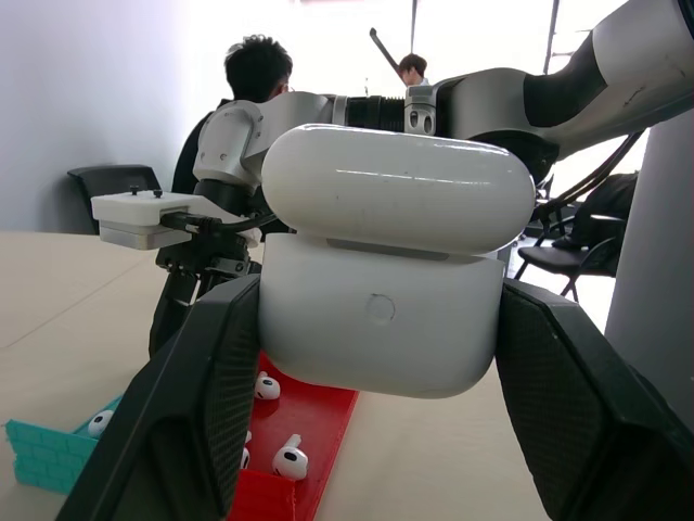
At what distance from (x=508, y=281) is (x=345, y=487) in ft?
0.59

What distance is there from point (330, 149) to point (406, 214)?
19mm

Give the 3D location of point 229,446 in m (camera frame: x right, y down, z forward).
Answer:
(-0.019, 0.031, 0.070)

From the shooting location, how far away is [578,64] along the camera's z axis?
0.855 feet

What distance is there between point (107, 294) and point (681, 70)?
1.772 feet

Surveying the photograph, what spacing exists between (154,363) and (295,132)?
0.163ft

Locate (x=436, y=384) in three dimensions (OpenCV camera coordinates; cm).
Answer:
(1.9, 2.4, 8.5)

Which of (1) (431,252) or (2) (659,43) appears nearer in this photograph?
(1) (431,252)

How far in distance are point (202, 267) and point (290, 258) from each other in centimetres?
20.2

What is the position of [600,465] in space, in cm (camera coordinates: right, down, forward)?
(3.7, 2.9, 6.0)

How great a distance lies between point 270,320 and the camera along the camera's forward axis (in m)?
0.09

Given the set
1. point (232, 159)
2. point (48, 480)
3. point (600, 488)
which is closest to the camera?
point (600, 488)

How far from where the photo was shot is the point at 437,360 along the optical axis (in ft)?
0.27

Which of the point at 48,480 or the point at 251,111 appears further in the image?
the point at 251,111

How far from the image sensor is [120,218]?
221mm

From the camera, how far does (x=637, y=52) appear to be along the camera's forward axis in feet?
0.78

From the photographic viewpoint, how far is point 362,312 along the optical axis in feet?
0.28

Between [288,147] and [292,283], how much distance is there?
27 millimetres

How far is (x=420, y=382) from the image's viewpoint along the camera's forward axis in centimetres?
8.5

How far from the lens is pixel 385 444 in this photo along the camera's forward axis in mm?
263

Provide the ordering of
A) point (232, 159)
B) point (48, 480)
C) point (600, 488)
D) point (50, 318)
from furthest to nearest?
1. point (50, 318)
2. point (232, 159)
3. point (48, 480)
4. point (600, 488)

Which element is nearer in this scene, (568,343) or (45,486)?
(568,343)

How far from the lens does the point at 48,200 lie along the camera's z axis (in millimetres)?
944
